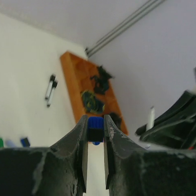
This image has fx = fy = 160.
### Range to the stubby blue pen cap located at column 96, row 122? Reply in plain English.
The depth is 13.6cm.

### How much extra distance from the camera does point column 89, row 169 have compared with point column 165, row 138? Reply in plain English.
21.5cm, approximately.

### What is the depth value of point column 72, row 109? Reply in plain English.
It's roughly 54.9cm from the lens.

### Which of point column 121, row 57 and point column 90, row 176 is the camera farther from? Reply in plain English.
It would be point column 121, row 57.

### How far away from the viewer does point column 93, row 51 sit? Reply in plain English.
The depth is 86.4cm.

